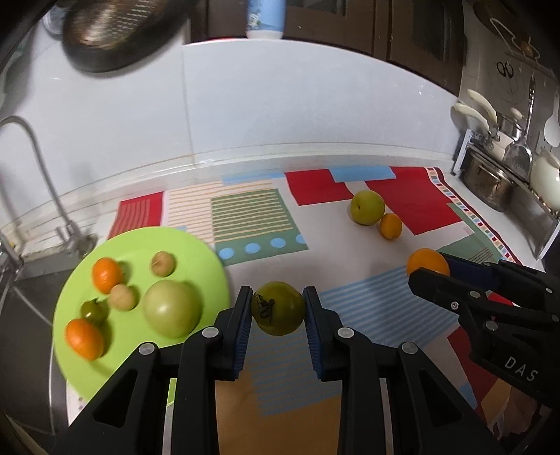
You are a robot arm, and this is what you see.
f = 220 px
true distance the green plate at <196, 245> to the surface at <220, 121> - 20.4 centimetres
real distance the surface at <298, 77> to the green tomato at <278, 308> - 34.0 centimetres
the green plate at <196, 245> camera depth - 22.8 centimetres
the surface at <233, 372> ↔ the surface at <245, 369> distance - 10.8 centimetres
est. distance the surface at <423, 175> to the surface at <139, 189> - 60.4 centimetres
the surface at <233, 372> depth estimate - 6.4 centimetres
